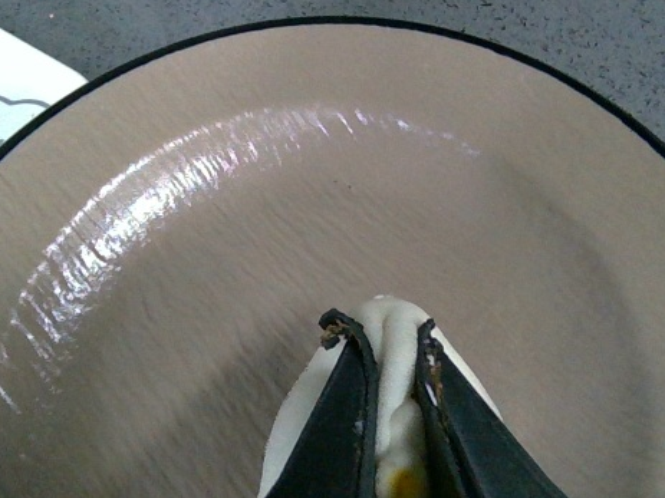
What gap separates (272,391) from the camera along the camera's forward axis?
0.516 ft

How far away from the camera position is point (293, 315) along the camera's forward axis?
16.8 centimetres

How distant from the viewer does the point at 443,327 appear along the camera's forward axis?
0.531ft

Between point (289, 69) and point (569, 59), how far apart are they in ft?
0.414

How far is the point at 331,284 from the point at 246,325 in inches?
1.08

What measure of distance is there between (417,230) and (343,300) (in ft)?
0.105

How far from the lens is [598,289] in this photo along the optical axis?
0.502 feet

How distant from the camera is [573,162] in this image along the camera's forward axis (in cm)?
16.6

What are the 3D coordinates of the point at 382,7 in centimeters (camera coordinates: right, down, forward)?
(2.3, -11.3, 26.5)

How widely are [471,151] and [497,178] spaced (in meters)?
0.012

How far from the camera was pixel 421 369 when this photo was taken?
0.282 feet

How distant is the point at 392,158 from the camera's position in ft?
0.609

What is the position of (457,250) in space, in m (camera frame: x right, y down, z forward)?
(0.037, 0.000, 0.172)

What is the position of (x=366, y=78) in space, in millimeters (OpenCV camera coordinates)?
(11, -56, 188)

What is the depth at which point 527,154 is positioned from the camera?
0.172 metres

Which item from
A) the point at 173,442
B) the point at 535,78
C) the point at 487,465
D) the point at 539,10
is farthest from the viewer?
the point at 539,10

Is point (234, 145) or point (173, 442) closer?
point (173, 442)

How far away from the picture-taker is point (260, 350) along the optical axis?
163 mm

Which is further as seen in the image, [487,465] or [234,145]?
[234,145]

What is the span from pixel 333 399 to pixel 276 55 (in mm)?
138

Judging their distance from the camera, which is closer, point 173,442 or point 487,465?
point 487,465

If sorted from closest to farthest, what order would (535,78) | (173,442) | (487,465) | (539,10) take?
(487,465), (173,442), (535,78), (539,10)

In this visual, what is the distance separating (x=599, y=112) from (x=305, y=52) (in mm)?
93
